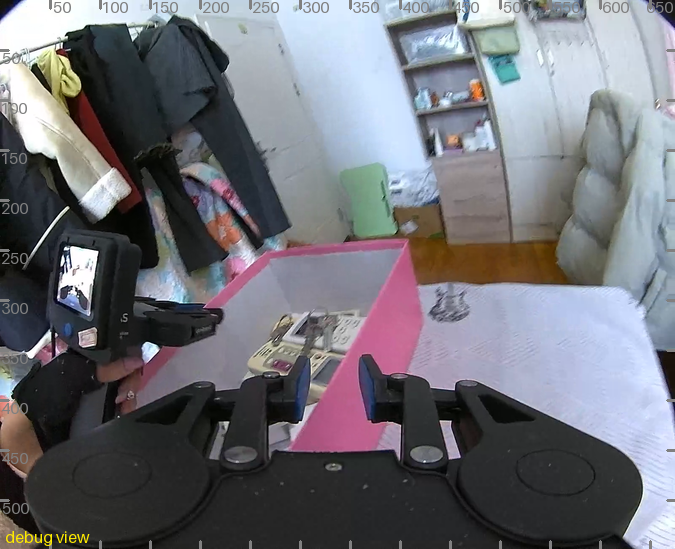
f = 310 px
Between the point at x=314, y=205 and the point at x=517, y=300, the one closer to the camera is the point at x=517, y=300.
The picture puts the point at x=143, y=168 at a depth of 0.91m.
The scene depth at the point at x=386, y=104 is 1.90m.
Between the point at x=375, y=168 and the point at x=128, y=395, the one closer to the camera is the point at x=128, y=395.
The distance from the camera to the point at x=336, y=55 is 1.80m.
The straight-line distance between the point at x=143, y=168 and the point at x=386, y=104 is 1.68m.
